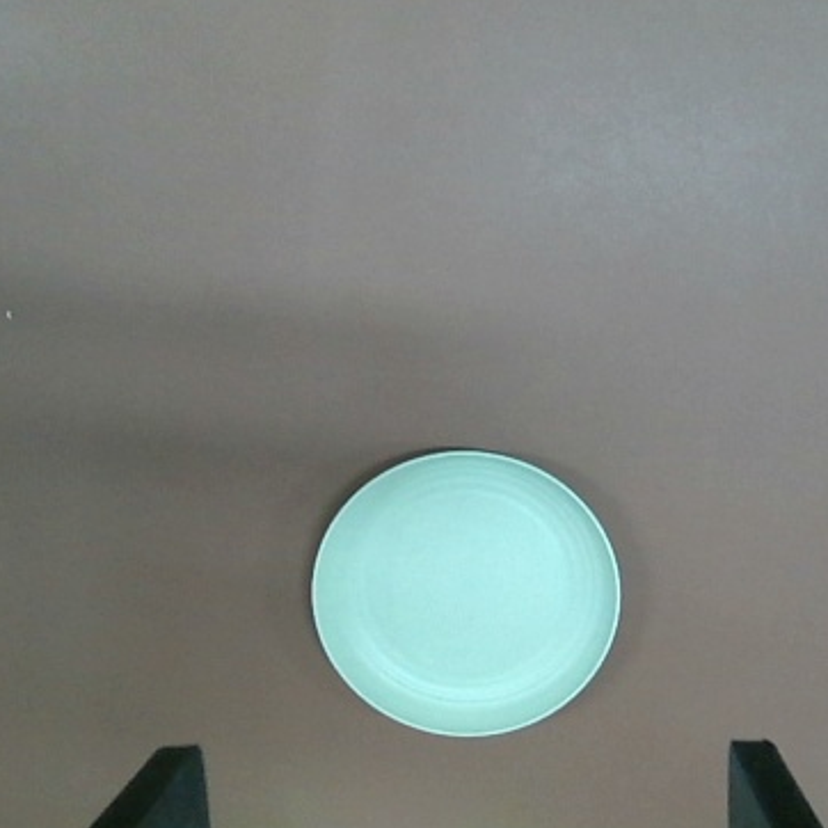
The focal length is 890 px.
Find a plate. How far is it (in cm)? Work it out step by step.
Position in the image: (467, 591)
Endpoints: (314, 593), (618, 593)
Size in pixels = 618 - 314 = 304 px
Actual size ≈ 22.2 cm
Depth = focal length * actual size / size in pixels = 890 * 22.2 / 304 = 65.0 cm
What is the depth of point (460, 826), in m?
0.719
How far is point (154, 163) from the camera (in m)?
0.590
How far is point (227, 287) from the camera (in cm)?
61.1
